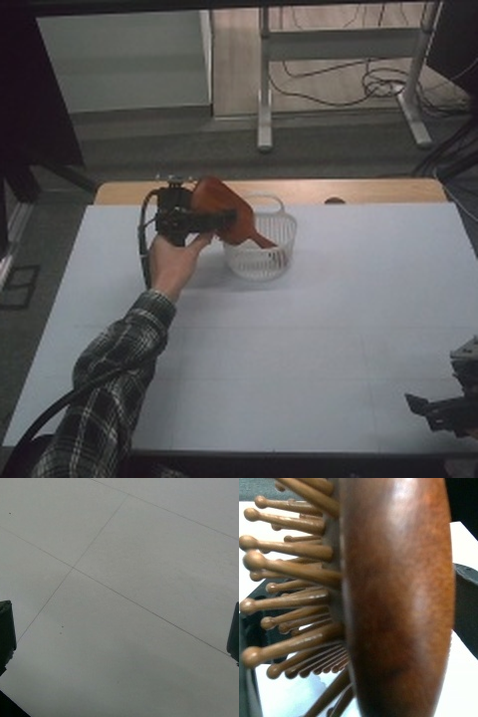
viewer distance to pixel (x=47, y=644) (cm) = 16
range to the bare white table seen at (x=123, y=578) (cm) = 18
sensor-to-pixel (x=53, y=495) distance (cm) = 21
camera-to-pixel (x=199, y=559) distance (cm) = 19
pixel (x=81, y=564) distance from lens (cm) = 19
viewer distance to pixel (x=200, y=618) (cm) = 17
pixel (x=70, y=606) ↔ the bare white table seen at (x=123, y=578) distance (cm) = 5
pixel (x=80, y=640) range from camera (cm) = 16
